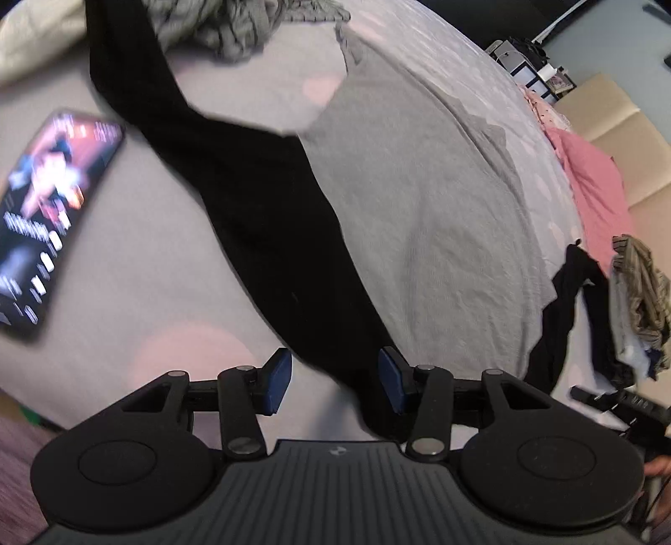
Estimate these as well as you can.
[request] Q: distance between the spot at pixel (96, 151) and the dotted bed cover near (125, 293) in cm? Return JSON.
[reply] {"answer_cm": 10.1}
[request] The pink pillow near (595, 180) or the dotted bed cover near (125, 293), farther from camera? Return JSON.
[reply] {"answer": "pink pillow"}
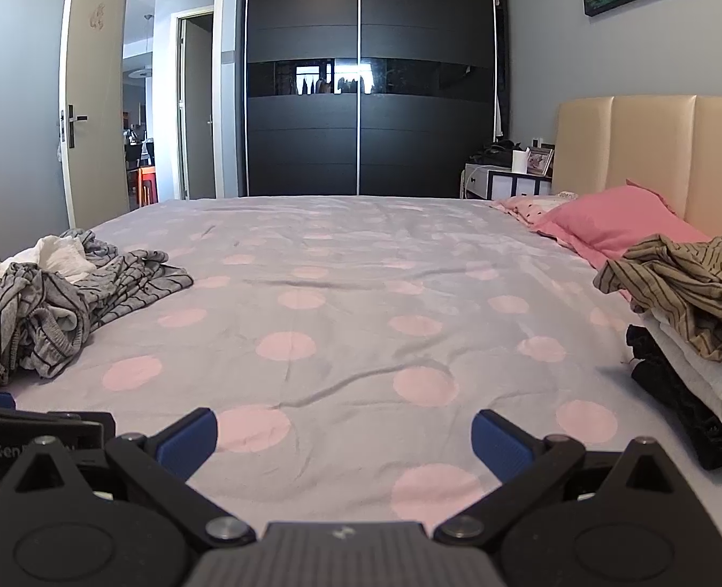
[request] Q: distance between the open door near (89, 96) and the spot at pixel (84, 102) in cm? Return JSON.
[reply] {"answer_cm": 7.5}
[request] The spot at pixel (283, 405) or the open door near (89, 96), farther from camera? Return JSON.
[reply] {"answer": "open door near (89, 96)"}
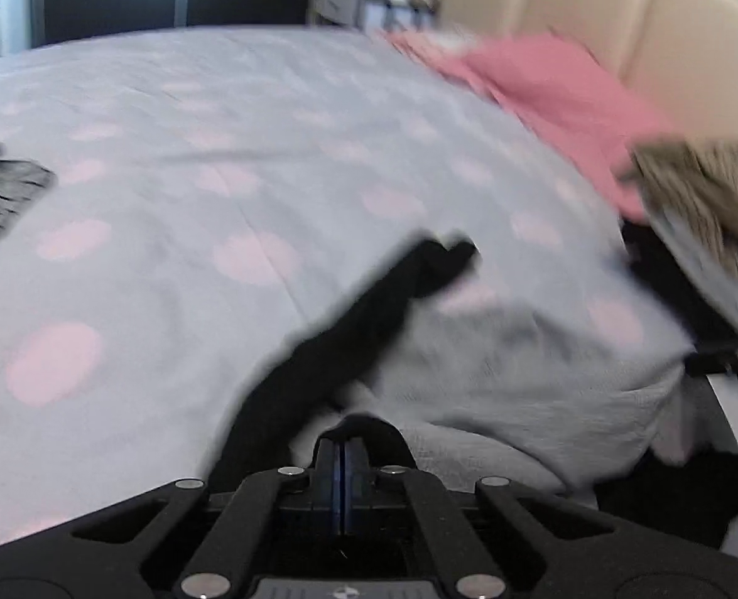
[request] Q: distance between the spot at pixel (671, 264) and the black sleeve near (374, 308) in cm? Return JSON.
[reply] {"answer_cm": 38.7}
[request] The black sleeve near (374, 308) or the spot at pixel (203, 7), farther from camera? Return JSON.
[reply] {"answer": "spot at pixel (203, 7)"}
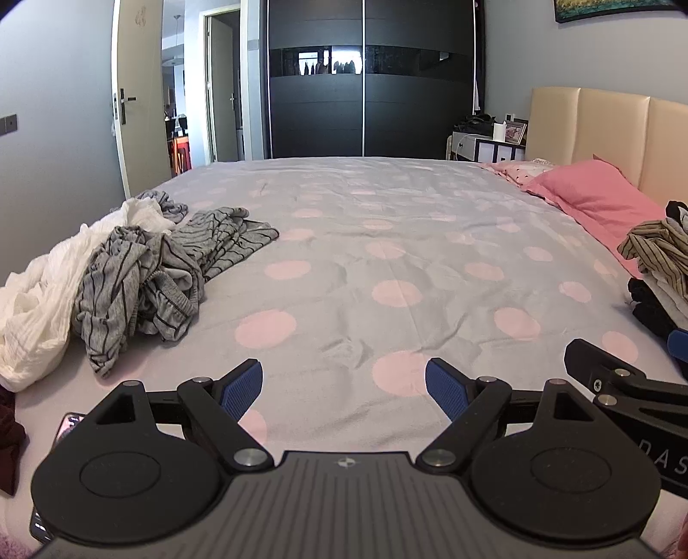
[request] Q: distance between the bedspread near (387, 241) and the spot at pixel (425, 185) in cm? Return JSON.
[reply] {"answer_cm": 52.0}
[request] The spot at pixel (425, 185) or the bedspread near (387, 241), farther from camera? Return JSON.
[reply] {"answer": "spot at pixel (425, 185)"}
